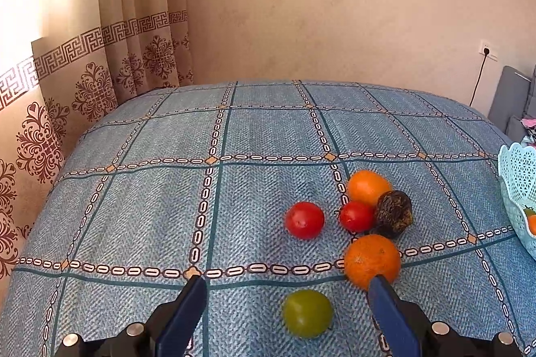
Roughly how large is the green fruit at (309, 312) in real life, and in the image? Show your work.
Real span ≈ 3.0 cm
Endpoints: (283, 323), (332, 304)
Span in pixels = √((332 - 283)² + (323 - 304)²) = 53 px
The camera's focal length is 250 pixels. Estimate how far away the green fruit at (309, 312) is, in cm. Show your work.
Depth = focal length · real span / span in pixels = 250 · 3.0 / 53 = 14.2 cm
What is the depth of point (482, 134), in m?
0.330
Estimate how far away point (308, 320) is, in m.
0.131
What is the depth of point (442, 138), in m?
0.315
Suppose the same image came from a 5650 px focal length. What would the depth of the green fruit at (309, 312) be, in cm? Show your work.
Depth = focal length · real span / span in pixels = 5650 · 3.0 / 53 = 319.8 cm
